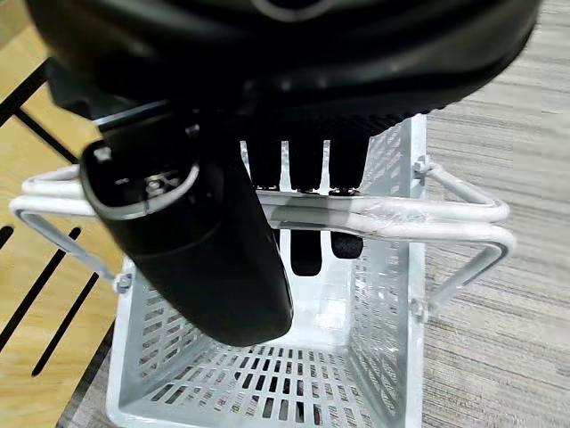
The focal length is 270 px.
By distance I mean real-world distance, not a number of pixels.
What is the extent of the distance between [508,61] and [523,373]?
2.190 feet

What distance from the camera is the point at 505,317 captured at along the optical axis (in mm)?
536

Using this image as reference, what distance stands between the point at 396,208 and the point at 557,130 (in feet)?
3.173

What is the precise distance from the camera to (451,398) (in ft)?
1.623

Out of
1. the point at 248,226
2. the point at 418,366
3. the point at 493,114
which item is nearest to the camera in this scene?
the point at 248,226

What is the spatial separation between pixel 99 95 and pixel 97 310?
1.950 ft

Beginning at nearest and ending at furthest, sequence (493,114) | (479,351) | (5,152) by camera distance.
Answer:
(5,152) → (479,351) → (493,114)

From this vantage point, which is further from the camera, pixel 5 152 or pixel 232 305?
pixel 5 152

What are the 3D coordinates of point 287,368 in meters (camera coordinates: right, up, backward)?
(0.004, -0.181, -0.330)

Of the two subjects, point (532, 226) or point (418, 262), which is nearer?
point (418, 262)

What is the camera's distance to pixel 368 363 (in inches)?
11.20

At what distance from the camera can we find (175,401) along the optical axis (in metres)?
0.253

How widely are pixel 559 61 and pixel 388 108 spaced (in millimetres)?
1249

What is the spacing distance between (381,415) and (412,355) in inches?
2.60

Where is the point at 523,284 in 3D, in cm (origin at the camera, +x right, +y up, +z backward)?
(50.1, -13.1, -55.6)

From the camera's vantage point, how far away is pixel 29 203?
0.130 m

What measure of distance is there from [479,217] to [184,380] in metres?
0.308

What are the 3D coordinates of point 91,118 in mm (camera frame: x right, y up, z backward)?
(-40, 22, -56)

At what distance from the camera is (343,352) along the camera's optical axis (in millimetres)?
360

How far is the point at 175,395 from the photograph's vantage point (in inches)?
10.38

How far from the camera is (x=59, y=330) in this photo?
1.465 feet

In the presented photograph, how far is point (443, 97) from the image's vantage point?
0.204 feet
